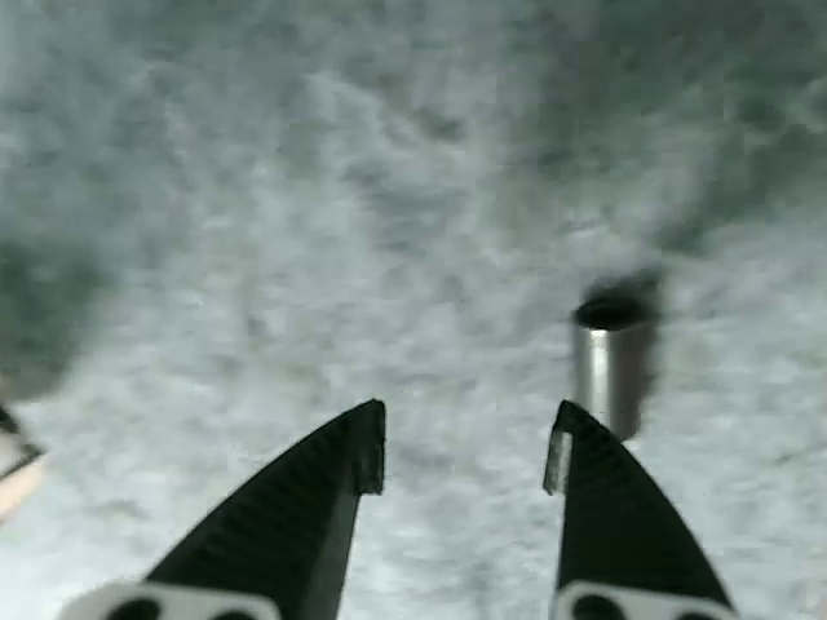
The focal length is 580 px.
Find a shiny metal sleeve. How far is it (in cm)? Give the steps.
Pixel: (613, 328)
Opposite edges: (574, 368), (648, 368)
Size in pixels = 648 − 574 = 74 px
Real size ≈ 2.0 cm
Depth = focal length × real size ÷ size in pixels = 580 × 2.0 ÷ 74 = 15.7 cm
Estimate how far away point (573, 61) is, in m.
0.129
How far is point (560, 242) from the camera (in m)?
0.147
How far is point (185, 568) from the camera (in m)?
0.078
